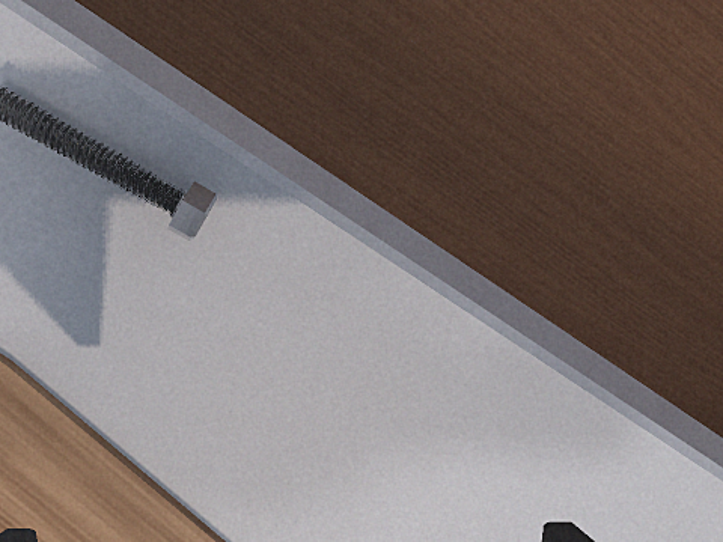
Q1. I'd like to know how much farther the spot at pixel (x=448, y=143) is than the spot at pixel (x=74, y=276) from where the camera is. (Unit: inches) Spell it out.
A1. Thirty-one inches

Q2. I'd like to know how much farther the spot at pixel (x=500, y=107) is than the bolt located at (x=104, y=161) from where the camera is. (Unit: inches) Spell it out.
A2. Thirty-one inches

Q3. I'd like to know how much farther the spot at pixel (x=589, y=244) is than the spot at pixel (x=270, y=351) from where the camera is. (Unit: inches) Spell it out.
A3. Thirty-two inches

